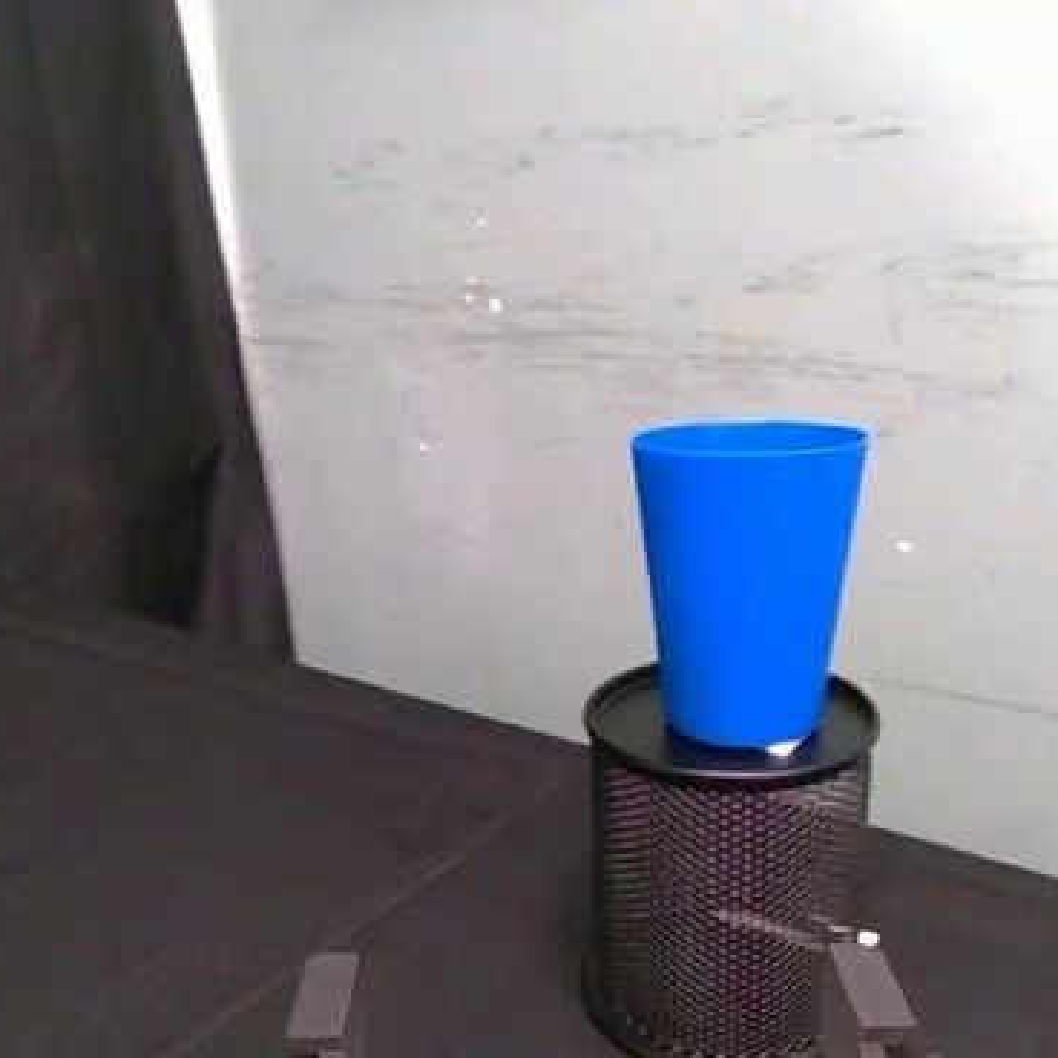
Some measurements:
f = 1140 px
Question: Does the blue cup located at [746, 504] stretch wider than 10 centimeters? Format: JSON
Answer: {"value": false}

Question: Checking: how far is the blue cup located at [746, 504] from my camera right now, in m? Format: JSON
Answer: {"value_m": 0.282}

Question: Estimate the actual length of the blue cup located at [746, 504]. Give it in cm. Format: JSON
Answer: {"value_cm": 9.5}

